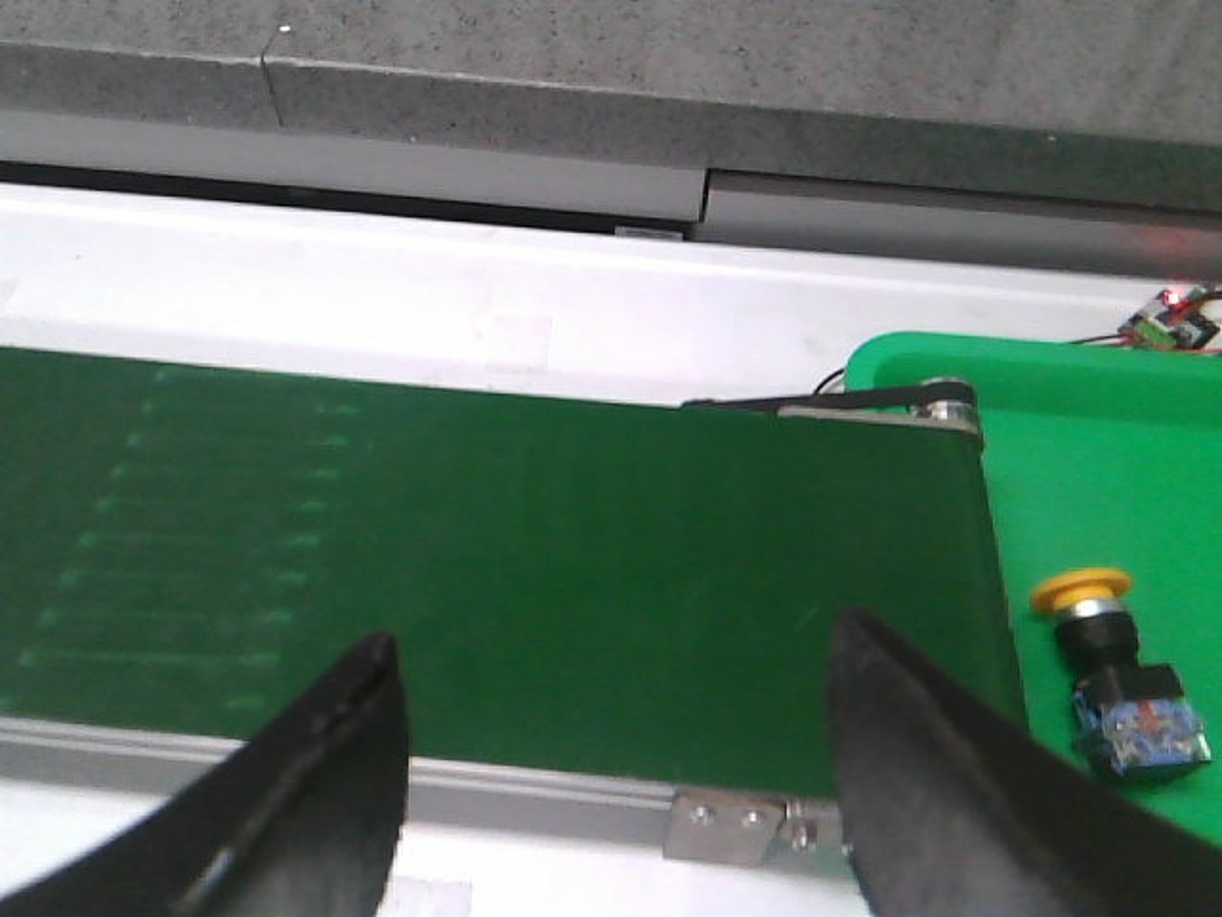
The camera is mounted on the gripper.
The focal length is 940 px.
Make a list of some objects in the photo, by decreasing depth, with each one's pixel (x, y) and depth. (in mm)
small electronic component: [1175, 319]; 479 mm
green plastic tray: [1093, 457]; 440 mm
small electronic component: [1135, 721]; 334 mm
dark green conveyor belt: [562, 585]; 318 mm

